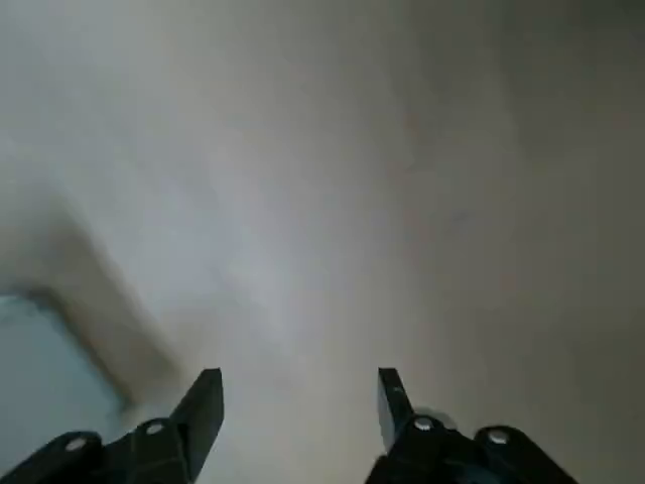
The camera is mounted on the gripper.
- I'd like the distance from the camera to the surface at 141,19. In cm, please. A rough figure will do. Format: JSON
- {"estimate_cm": 24}
- The surface at 593,116 from the surface at 521,92, distance? In cm, please. A rough figure will do. Format: JSON
- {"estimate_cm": 5}
- How far from the camera would you say the surface at 165,225 is? In cm, please. A rough figure will do. Format: JSON
- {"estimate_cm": 29}
- Work out how far the surface at 558,64 is from the camera's viewpoint. In cm, please. A rough figure will do. Format: JSON
- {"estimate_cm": 22}
